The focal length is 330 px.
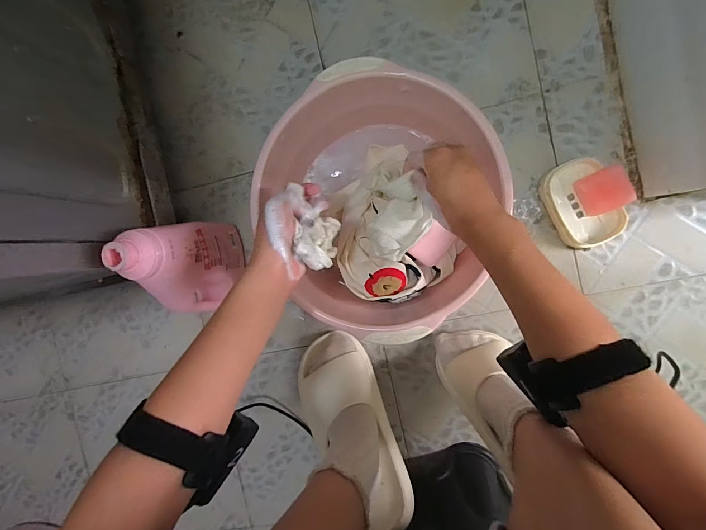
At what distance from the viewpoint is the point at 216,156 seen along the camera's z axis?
562 millimetres

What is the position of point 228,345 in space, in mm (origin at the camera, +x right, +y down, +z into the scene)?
(-103, 67, 275)

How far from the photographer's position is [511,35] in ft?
1.585

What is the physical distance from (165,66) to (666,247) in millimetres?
818

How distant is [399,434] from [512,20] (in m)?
0.652

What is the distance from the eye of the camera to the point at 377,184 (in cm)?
40.2

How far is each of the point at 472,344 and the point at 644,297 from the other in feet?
0.853

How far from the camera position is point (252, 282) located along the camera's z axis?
0.975ft

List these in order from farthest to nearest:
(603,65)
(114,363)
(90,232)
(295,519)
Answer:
(114,363), (603,65), (90,232), (295,519)

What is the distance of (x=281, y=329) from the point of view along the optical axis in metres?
0.572

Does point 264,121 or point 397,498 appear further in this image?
point 264,121

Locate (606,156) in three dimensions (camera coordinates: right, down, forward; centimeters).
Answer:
(35.9, -15.3, 47.2)

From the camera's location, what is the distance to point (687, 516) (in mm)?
174

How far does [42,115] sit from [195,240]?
0.201m

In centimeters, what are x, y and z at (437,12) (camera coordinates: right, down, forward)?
(12.5, -37.7, 49.7)

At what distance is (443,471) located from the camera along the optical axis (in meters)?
0.510

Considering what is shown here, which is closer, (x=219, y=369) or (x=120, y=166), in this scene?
(x=219, y=369)

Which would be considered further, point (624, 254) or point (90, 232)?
point (624, 254)

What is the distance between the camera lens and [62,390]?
62.9 cm

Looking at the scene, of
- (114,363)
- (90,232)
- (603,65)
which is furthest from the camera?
(114,363)

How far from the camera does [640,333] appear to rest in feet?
1.598

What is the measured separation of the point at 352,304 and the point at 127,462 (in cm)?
28.7

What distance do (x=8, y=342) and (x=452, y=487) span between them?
83.4 cm
